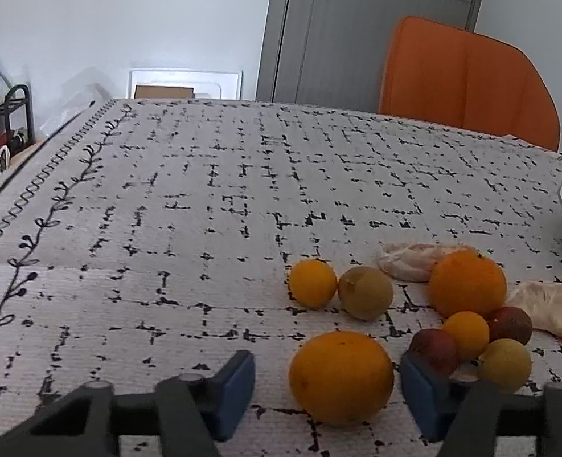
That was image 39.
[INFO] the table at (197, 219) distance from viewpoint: 26.1 cm
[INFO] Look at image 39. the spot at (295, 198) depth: 29.7 cm
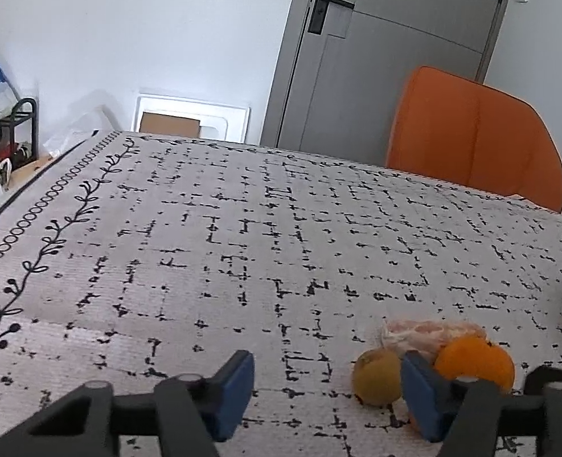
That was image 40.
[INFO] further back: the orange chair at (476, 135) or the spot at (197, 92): The spot at (197, 92)
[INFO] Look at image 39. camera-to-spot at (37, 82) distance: 152.2 cm
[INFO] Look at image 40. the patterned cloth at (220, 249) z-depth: 28.1 cm
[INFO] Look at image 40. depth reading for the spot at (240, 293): 24.2 cm
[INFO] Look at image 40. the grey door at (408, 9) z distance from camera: 149.5 cm
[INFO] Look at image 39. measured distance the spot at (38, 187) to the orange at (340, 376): 26.3 cm
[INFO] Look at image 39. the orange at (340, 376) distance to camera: 13.8 cm
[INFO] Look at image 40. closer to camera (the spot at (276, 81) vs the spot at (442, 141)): The spot at (442, 141)
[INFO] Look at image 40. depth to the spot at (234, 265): 26.6 cm
